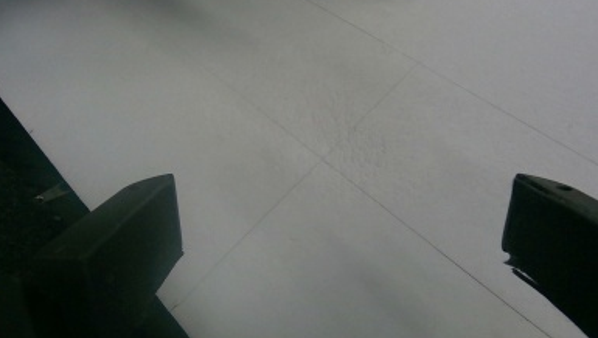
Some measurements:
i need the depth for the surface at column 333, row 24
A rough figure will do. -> 24 centimeters.
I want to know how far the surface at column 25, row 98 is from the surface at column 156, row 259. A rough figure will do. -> 23 centimeters.
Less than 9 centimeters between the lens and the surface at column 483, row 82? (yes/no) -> No.
